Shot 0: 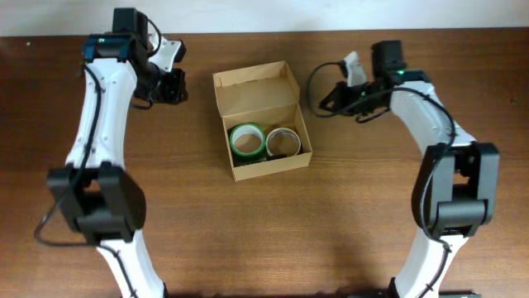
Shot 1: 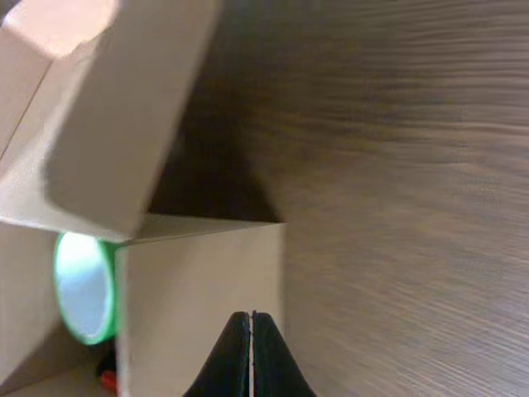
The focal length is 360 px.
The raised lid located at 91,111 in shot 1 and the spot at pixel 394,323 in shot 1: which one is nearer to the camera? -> the raised lid located at 91,111 in shot 1
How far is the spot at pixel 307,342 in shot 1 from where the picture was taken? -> ~19.8 cm
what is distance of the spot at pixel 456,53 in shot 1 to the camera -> ~15.0 cm
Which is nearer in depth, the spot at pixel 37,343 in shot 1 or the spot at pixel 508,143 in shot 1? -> the spot at pixel 508,143 in shot 1
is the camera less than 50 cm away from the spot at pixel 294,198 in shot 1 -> yes
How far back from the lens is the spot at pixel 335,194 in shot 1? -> ~18.5 cm
